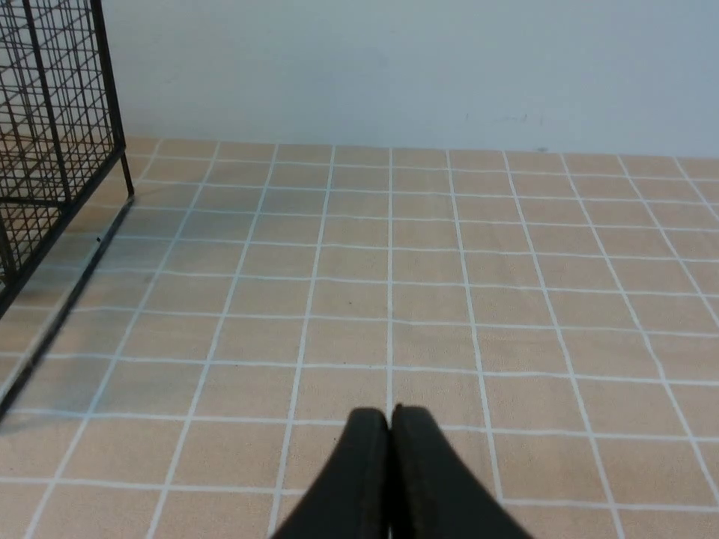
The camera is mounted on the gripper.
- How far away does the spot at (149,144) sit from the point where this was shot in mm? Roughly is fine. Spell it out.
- six hundred four millimetres
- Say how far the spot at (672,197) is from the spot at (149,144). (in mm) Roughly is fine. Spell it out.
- four hundred forty-five millimetres
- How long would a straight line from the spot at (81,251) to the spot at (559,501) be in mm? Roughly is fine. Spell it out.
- three hundred forty-one millimetres
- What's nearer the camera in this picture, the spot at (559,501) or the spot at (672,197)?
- the spot at (559,501)
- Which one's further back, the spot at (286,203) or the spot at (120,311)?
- the spot at (286,203)
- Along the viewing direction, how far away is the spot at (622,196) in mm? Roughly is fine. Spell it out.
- five hundred fifty-two millimetres
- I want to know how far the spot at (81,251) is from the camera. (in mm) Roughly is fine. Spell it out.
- four hundred sixty-five millimetres
